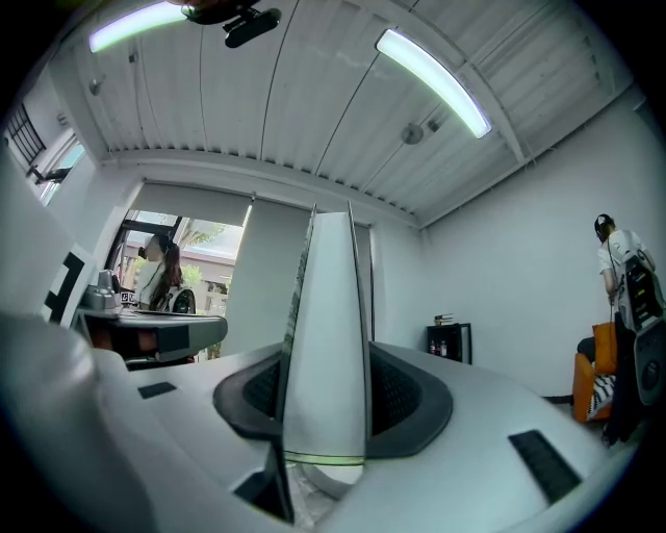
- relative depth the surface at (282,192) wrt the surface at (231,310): 1.7 feet
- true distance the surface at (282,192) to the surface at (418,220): 8.1 feet
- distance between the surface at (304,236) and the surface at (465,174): 8.2 feet
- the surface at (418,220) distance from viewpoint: 8.9 feet
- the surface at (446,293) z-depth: 7.0 feet
